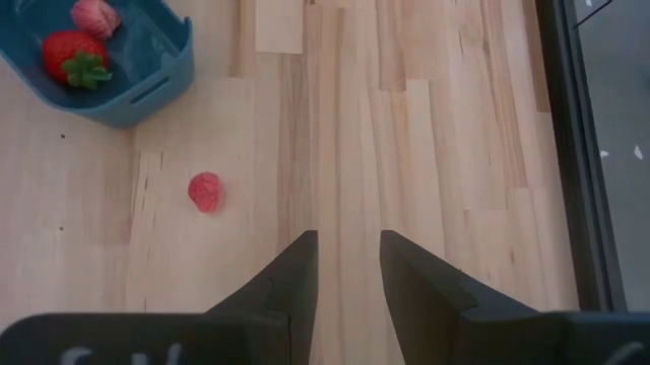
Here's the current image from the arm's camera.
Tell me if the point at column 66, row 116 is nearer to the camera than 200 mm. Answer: no
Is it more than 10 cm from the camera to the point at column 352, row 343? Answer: yes
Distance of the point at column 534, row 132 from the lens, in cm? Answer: 32.3 cm
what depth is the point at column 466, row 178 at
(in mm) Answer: 304 mm
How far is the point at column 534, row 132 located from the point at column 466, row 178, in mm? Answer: 92 mm
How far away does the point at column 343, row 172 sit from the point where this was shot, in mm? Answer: 284 mm
